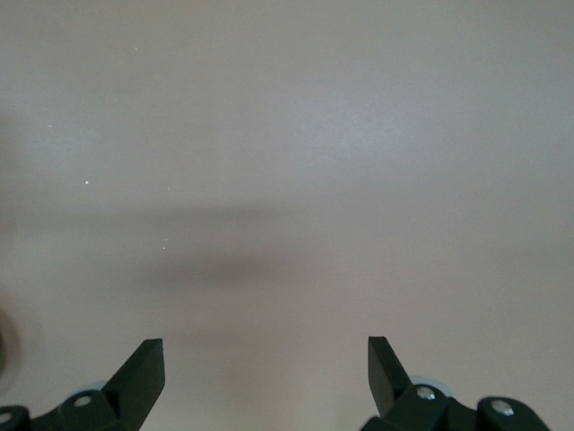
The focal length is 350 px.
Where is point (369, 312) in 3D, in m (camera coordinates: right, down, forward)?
(0.132, 0.159, 0.573)

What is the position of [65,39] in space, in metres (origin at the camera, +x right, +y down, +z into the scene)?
(-0.336, -0.266, 0.514)

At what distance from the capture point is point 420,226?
54.9cm

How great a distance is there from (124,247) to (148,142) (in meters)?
0.175

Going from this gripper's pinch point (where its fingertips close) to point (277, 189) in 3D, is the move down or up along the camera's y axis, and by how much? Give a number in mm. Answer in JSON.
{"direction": "up", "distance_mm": 103}

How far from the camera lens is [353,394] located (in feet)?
1.958

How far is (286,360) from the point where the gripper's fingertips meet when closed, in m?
0.463

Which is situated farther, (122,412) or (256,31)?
(256,31)

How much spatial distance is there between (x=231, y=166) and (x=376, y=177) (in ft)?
0.738

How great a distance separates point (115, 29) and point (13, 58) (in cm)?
16.2

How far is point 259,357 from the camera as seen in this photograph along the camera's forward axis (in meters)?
0.588

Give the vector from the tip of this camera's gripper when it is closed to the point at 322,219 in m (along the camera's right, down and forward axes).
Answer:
(0.063, -0.056, 0.387)

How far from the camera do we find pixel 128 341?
0.587 meters

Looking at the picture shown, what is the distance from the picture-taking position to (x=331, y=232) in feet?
1.815

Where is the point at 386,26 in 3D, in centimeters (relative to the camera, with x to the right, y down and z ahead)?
(14.2, -27.8, 50.4)

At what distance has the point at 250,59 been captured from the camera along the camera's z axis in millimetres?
515

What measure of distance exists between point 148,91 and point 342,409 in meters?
0.615

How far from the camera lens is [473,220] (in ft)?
1.792

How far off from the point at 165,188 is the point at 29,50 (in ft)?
0.934

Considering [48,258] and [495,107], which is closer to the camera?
[495,107]

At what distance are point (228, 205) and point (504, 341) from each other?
51.2cm

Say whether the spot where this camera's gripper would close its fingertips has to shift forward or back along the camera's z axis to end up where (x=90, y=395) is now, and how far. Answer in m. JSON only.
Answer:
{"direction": "back", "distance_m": 0.059}

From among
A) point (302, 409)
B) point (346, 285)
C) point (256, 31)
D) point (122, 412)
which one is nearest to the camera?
point (122, 412)

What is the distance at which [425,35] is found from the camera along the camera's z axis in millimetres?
505

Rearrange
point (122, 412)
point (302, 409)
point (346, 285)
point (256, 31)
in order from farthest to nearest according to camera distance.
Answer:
point (302, 409) > point (346, 285) > point (256, 31) > point (122, 412)

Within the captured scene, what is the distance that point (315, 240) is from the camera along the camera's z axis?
556 millimetres
